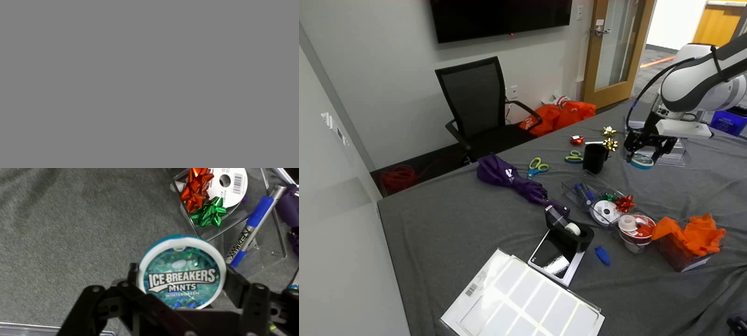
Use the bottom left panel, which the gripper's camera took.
The physical width of the green bow at (211, 212) comes out to 5 centimetres.
Between the ribbon spool at (235, 189) and the round mint tin at (182, 261), the one lying at greater depth is the ribbon spool.
The picture puts the red bow at (196, 190) at a depth of 24 centimetres.
